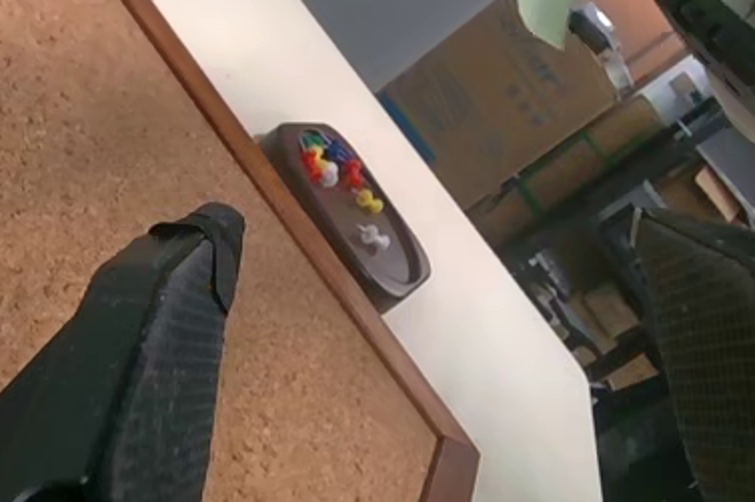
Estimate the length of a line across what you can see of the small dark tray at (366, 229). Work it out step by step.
Real span: about 9.1 cm
Opposite edges: (289, 123), (411, 291)
Span in pixels = sqrt((411 - 289)^2 + (291 - 123)^2) = 208 px
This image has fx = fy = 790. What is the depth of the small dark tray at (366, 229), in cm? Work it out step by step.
Depth = focal length * real span / span in pixels = 790 * 9.1 / 208 = 34.6 cm
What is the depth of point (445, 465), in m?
0.261
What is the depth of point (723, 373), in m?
0.079
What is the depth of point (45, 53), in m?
0.211
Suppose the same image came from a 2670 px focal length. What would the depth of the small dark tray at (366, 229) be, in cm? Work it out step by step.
Depth = focal length * real span / span in pixels = 2670 * 9.1 / 208 = 116.8 cm
